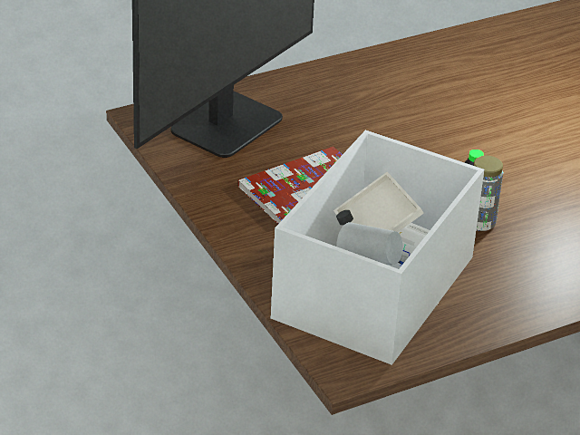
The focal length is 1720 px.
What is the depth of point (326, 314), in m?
3.245
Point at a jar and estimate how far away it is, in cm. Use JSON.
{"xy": [489, 191], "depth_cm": 350.9}
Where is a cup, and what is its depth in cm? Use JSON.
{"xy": [371, 243], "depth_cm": 314.8}
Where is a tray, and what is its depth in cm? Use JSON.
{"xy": [382, 206], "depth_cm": 332.4}
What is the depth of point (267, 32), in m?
3.825
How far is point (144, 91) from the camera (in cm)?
352.2
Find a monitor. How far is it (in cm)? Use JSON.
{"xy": [207, 66], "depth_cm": 367.8}
